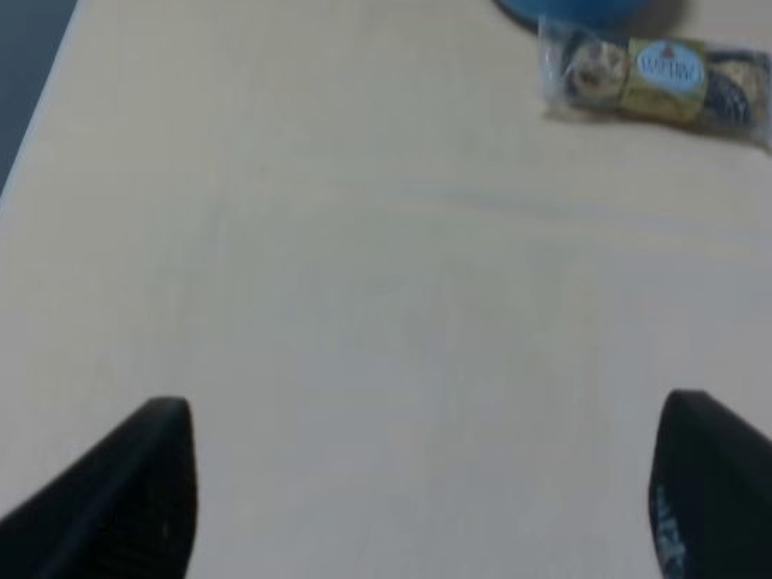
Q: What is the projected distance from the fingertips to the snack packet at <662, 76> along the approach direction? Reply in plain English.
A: Close to 31.2cm.
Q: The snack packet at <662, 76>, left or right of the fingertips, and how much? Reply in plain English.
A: Looks like 12.7cm right.
